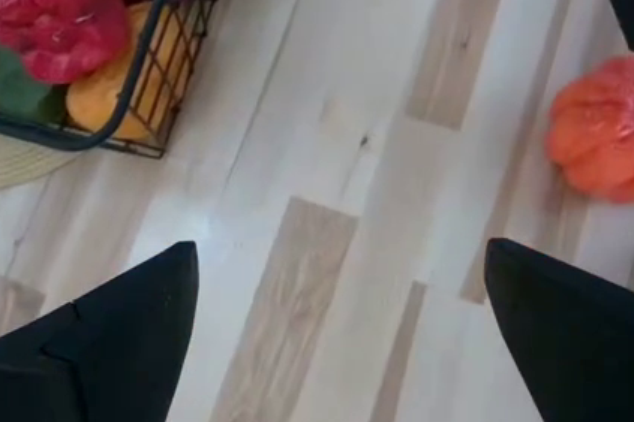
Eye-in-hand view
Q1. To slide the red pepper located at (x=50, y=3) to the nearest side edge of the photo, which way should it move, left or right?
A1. left

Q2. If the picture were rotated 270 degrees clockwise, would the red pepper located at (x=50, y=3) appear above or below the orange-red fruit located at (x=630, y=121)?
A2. below

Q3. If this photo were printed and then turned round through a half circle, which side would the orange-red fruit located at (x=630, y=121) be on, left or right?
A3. left

